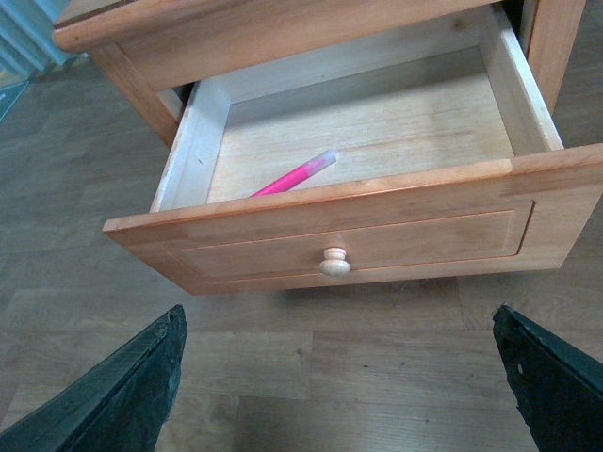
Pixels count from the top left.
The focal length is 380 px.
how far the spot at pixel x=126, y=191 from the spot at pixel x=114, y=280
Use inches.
~11.4 inches
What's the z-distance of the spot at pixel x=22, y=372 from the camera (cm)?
Estimated at 81.8 centimeters.
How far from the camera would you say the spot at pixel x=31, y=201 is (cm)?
119.0 centimeters from the camera.
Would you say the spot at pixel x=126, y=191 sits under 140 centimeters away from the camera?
Yes
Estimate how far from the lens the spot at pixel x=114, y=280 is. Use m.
About 0.877 meters from the camera.
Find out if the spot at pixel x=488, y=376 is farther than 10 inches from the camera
Yes
